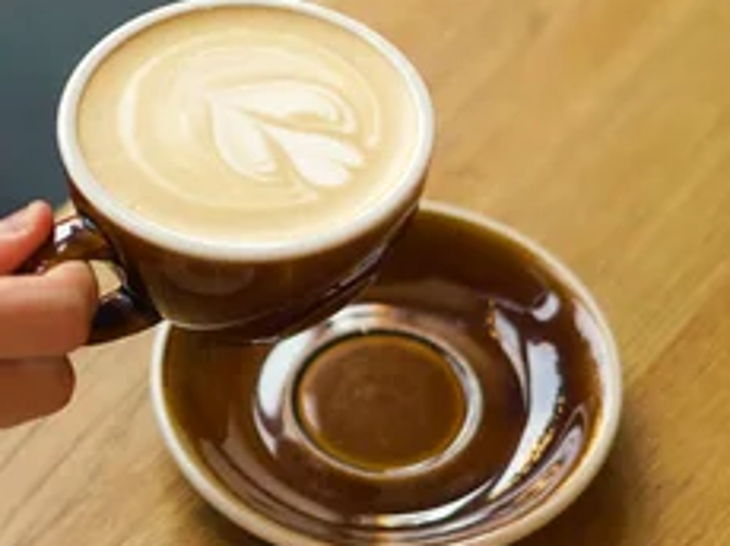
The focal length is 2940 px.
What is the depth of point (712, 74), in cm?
108.3
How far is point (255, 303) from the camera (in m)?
0.86
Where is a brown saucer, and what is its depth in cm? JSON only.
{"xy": [404, 404], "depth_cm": 96.8}
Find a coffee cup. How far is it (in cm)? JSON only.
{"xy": [236, 166], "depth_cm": 88.3}
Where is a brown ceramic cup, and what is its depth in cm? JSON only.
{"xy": [217, 265], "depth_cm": 83.8}
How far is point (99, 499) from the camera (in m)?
0.96
